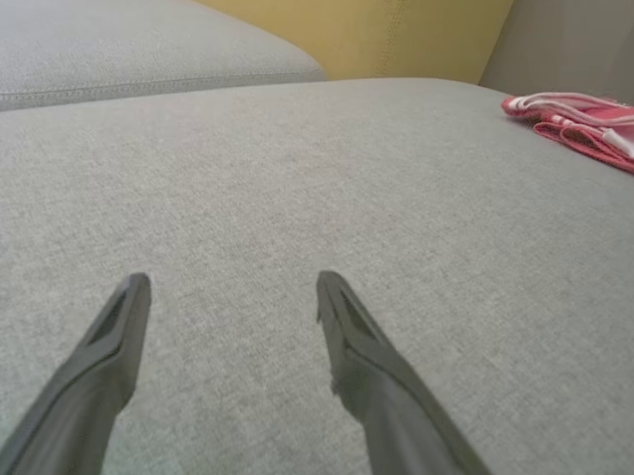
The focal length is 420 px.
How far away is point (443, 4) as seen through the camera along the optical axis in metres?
0.684

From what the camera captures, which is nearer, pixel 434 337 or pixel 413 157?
pixel 434 337

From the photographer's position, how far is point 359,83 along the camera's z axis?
0.469 metres

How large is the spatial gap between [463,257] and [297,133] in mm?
134

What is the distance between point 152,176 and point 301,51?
57.2 centimetres

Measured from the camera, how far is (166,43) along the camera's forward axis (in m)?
0.545

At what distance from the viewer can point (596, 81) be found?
0.781 metres

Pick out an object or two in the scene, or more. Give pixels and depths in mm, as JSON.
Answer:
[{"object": "garment", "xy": [627, 138], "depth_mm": 367}]

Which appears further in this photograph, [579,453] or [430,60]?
[430,60]

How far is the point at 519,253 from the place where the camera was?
22.0 cm

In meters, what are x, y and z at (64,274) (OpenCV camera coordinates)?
(-0.089, 0.013, 0.135)

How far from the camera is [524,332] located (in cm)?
17.6

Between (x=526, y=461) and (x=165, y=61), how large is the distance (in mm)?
539

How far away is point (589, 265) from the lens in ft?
0.752

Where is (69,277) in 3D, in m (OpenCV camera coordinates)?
(-0.086, 0.014, 0.134)

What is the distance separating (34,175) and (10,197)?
2.2 centimetres

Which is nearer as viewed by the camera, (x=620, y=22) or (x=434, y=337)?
(x=434, y=337)

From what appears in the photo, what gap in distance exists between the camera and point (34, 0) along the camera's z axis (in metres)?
0.606
